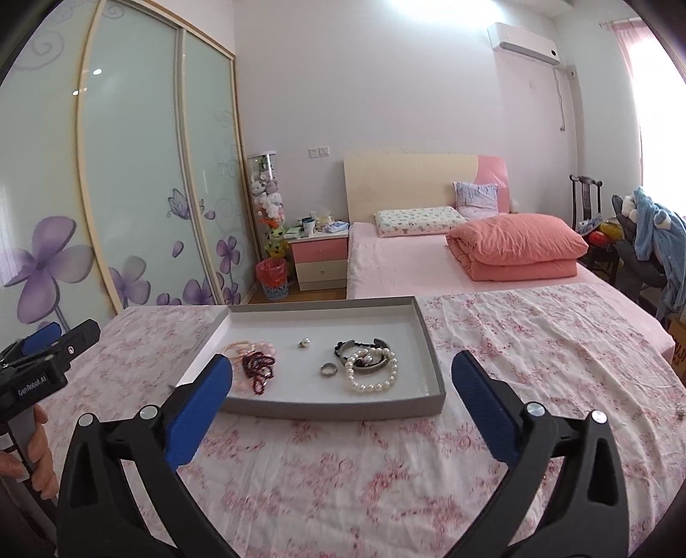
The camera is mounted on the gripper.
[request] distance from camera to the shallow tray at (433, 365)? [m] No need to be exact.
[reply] about 0.28 m
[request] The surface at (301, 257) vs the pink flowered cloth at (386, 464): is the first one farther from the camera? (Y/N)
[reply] Y
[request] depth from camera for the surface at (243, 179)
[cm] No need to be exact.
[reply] about 212 cm
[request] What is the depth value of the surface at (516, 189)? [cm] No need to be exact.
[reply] about 206 cm
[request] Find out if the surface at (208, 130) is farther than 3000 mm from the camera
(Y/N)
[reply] N
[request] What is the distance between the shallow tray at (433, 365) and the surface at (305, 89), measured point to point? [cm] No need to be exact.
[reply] about 236 cm
